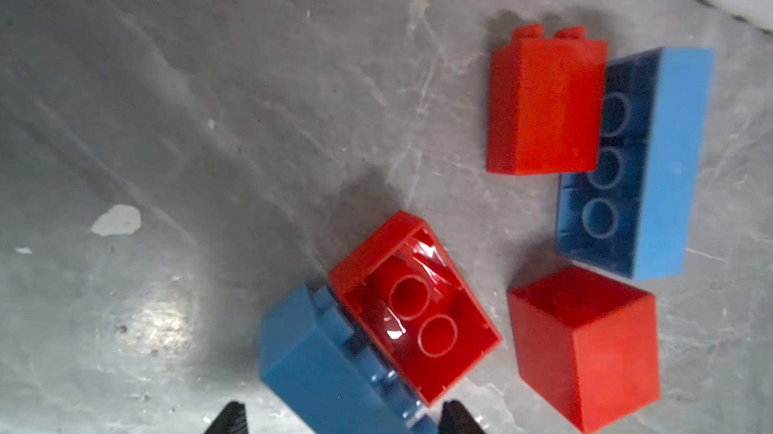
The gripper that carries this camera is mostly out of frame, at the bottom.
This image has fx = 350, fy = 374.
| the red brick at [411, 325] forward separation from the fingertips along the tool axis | 19 millimetres |
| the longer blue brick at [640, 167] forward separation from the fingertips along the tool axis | 39 millimetres |
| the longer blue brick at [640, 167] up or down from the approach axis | Up |
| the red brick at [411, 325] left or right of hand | Right |
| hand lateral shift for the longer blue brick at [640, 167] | Right: 87 millimetres |
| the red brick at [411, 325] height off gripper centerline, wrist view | Up: 13 millimetres |
